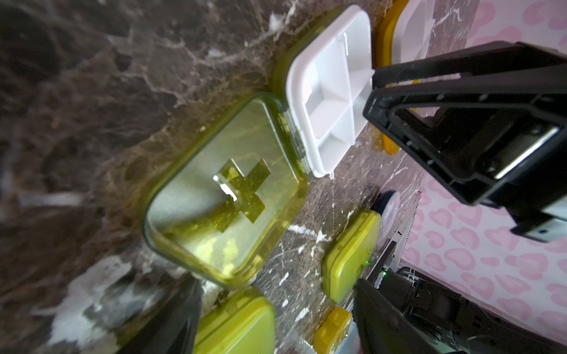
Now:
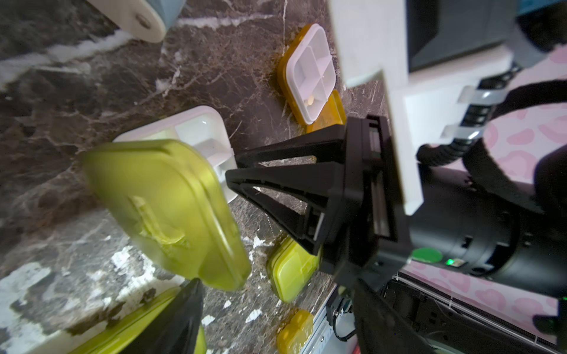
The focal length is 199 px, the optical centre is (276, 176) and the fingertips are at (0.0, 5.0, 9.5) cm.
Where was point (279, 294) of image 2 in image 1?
[327, 292]
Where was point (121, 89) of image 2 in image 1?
[234, 18]
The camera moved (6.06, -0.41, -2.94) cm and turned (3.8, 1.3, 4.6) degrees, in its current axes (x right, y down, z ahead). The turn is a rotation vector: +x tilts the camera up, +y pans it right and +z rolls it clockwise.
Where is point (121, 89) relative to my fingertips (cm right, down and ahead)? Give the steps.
In image 1: (234, 18)
Lens distortion: small
With the camera's turn undone = (234, 18) rotated by (-3.8, -1.3, -4.6) degrees = (220, 41)
Shift in x = 220 - 121 = 99 px
Pixels from centre = 220 - 276 = -56 px
Depth = (focal length * move right - pixels from centre * move ahead) / shift = (199 * 6.06 - (-56) * (-2.94)) / 99 = (1205.94 - 164.64) / 99 = 1041.3 / 99 = 10.5 cm
Right of the camera ≈ -8.2 cm
Down from the camera ≈ -4.3 cm
From the fingertips = (right, down, depth) - fingertips = (-8.2, -4.3, 10.5) - (0.0, 5.0, 9.5) = (-8.2, -9.3, 1.0) cm
Between the fingers? no
